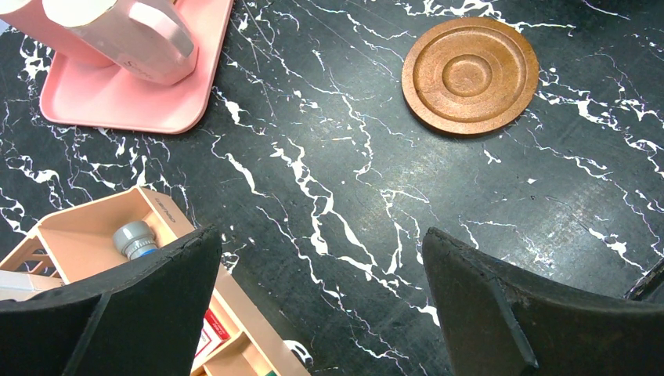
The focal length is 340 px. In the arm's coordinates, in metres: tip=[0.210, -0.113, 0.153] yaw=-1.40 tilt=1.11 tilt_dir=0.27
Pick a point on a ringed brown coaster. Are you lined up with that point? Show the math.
Ringed brown coaster: at (471, 66)
Going straight down, the gripper lands at: (357, 249)
Error right in the image ≈ 0.102 m
Error up in the image ≈ 0.153 m
Image right, in the arm's axes = (cos(yaw), sin(yaw)) = (cos(-1.40), sin(-1.40)) = (0.170, -0.985)
Image up, in the arm's axes = (-sin(yaw), cos(yaw)) = (0.985, 0.170)
Move = error right × image right + error up × image up = 0.102 × (0.170, -0.985) + 0.153 × (0.985, 0.170) = (0.168, -0.074) m
Target = tip + move = (0.210, -0.113) + (0.168, -0.074) = (0.378, -0.187) m
Distance to move = √(0.168² + (-0.074)²) = 0.184 m
Lined up (within 0.02 m)? 0.184 ≥ 0.02, so no
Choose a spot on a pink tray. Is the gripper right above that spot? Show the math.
Pink tray: at (93, 97)
Going straight down, the gripper lands at: (357, 249)
Error right in the image ≈ -0.302 m
Error up in the image ≈ 0.176 m
Image right, in the arm's axes = (cos(yaw), sin(yaw)) = (cos(-1.40), sin(-1.40)) = (0.170, -0.985)
Image up, in the arm's axes = (-sin(yaw), cos(yaw)) = (0.985, 0.170)
Move = error right × image right + error up × image up = -0.302 × (0.170, -0.985) + 0.176 × (0.985, 0.170) = (0.122, 0.327) m
Target = tip + move = (0.210, -0.113) + (0.122, 0.327) = (0.332, 0.214) m
Distance to move = √(0.122² + 0.327²) = 0.349 m
Lined up (within 0.02 m)? 0.349 ≥ 0.02, so no
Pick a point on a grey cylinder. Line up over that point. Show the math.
Grey cylinder: at (135, 243)
Going straight down, the gripper lands at: (357, 249)
Error right in the image ≈ -0.200 m
Error up in the image ≈ 0.006 m
Image right, in the arm's axes = (cos(yaw), sin(yaw)) = (cos(-1.40), sin(-1.40)) = (0.170, -0.985)
Image up, in the arm's axes = (-sin(yaw), cos(yaw)) = (0.985, 0.170)
Move = error right × image right + error up × image up = -0.200 × (0.170, -0.985) + 0.006 × (0.985, 0.170) = (-0.028, 0.198) m
Target = tip + move = (0.210, -0.113) + (-0.028, 0.198) = (0.182, 0.085) m
Distance to move = √((-0.028)² + 0.198²) = 0.200 m
Lined up before the move (within 0.02 m)? 0.200 ≥ 0.02, so no
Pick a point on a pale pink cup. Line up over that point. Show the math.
Pale pink cup: at (74, 48)
Going straight down, the gripper lands at: (357, 249)
Error right in the image ≈ -0.285 m
Error up in the image ≈ 0.205 m
Image right, in the arm's axes = (cos(yaw), sin(yaw)) = (cos(-1.40), sin(-1.40)) = (0.170, -0.985)
Image up, in the arm's axes = (-sin(yaw), cos(yaw)) = (0.985, 0.170)
Move = error right × image right + error up × image up = -0.285 × (0.170, -0.985) + 0.205 × (0.985, 0.170) = (0.153, 0.316) m
Target = tip + move = (0.210, -0.113) + (0.153, 0.316) = (0.363, 0.203) m
Distance to move = √(0.153² + 0.316²) = 0.351 m
Lined up before the move (within 0.02 m)? 0.351 ≥ 0.02, so no
